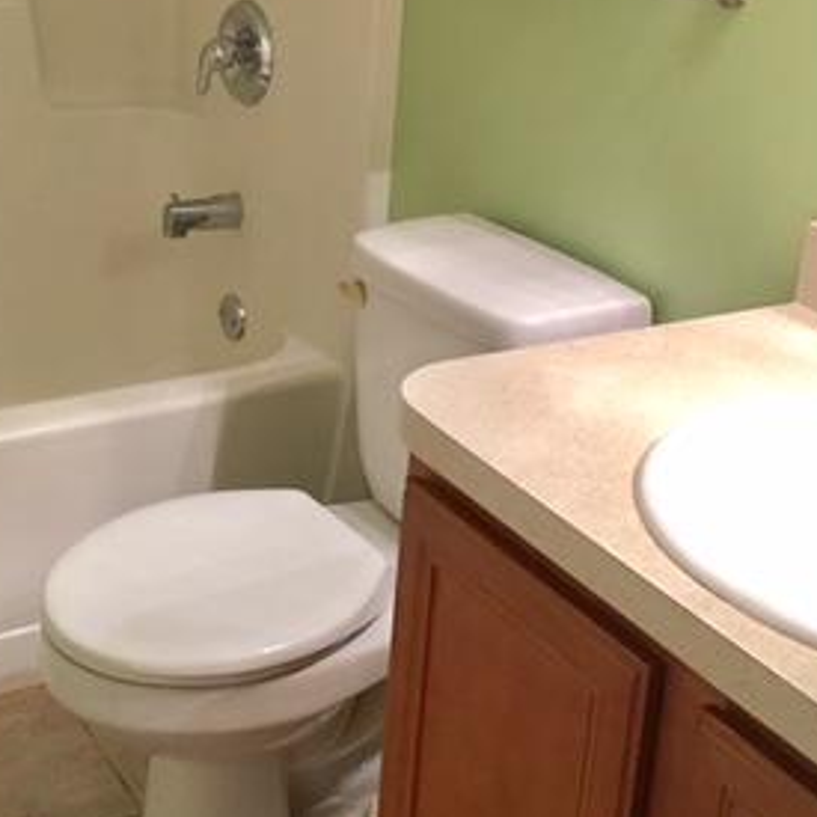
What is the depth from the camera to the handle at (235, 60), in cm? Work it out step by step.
Edges: (244, 0), (244, 108)
Real size across the view ~ 18.5 cm
Apparent size = 108 - 0 = 108 px
Focal length ~ 1590 px
Distance from the camera = focal length * real size / apparent size = 1590 * 18.5 / 108 = 272.4 cm
